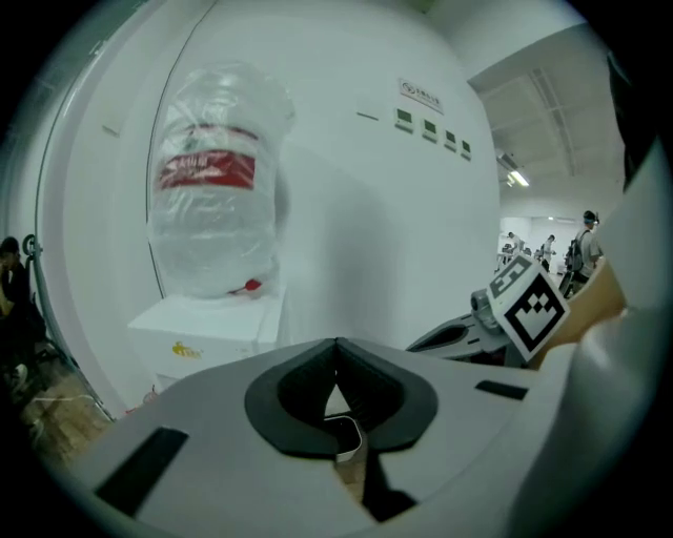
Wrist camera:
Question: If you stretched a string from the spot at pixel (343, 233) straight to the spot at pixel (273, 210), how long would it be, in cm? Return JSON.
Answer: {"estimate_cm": 23.0}

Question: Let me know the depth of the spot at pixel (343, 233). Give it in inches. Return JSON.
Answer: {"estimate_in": 18.6}

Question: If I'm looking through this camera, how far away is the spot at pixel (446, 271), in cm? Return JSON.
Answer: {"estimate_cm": 60.6}

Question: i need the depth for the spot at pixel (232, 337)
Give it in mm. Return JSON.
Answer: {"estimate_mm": 185}

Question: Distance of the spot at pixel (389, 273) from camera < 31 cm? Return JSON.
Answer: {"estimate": false}

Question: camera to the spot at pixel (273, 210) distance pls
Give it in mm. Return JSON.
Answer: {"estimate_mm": 297}

